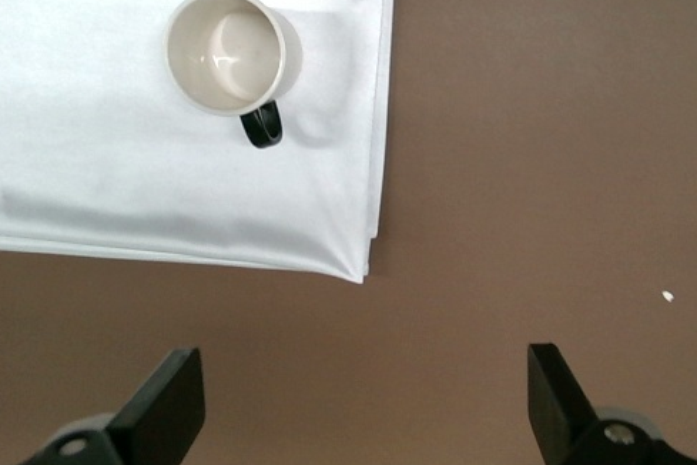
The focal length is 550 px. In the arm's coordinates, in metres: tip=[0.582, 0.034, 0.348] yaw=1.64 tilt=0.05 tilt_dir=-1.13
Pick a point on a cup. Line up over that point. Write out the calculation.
Cup: at (234, 53)
Where the gripper would land: (406, 165)
Offset right in the image ≈ -0.154 m
Offset up in the image ≈ 0.105 m
Image right, in the arm's axes = (cos(yaw), sin(yaw)) = (cos(1.64), sin(1.64)) = (-0.069, 0.998)
Image up, in the arm's axes = (-sin(yaw), cos(yaw)) = (-0.998, -0.069)
Move = offset right · image right + offset up · image up = -0.154 · (-0.069, 0.998) + 0.105 · (-0.998, -0.069) = (-0.094, -0.161) m
Target = tip + move = (0.582, 0.034) + (-0.094, -0.161) = (0.488, -0.127) m
Distance to move = √((-0.094)² + (-0.161)²) = 0.186 m
Already lined up (within 0.02 m)? 0.186 ≥ 0.02, so no
